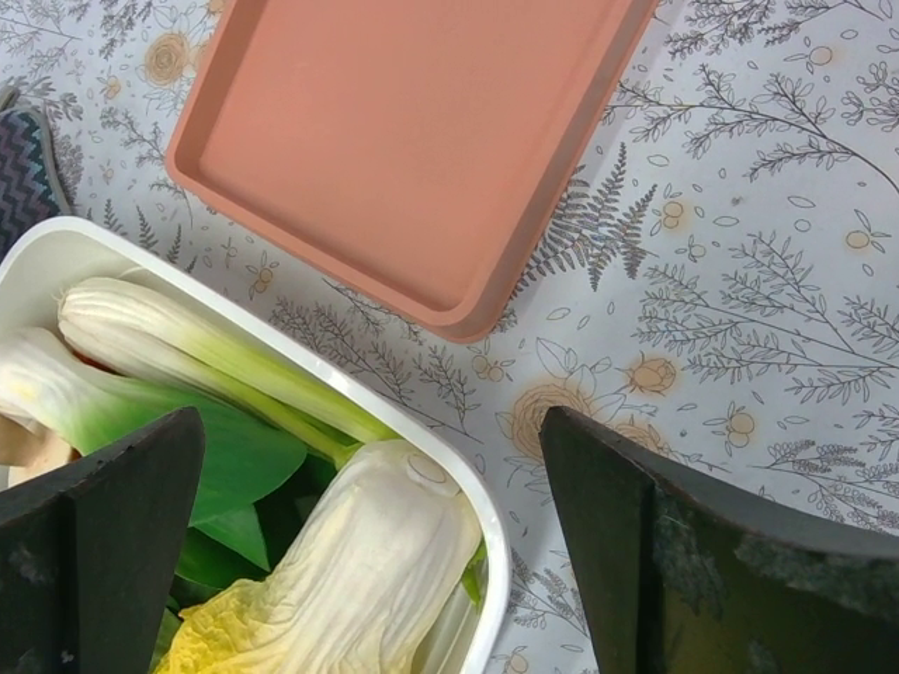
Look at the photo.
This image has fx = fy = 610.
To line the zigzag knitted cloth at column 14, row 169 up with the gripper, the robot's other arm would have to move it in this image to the right.
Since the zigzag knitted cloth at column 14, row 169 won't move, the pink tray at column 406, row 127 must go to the left in the image to meet it.
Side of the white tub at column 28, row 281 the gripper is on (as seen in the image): right
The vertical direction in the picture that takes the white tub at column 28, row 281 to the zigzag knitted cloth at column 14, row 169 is up.
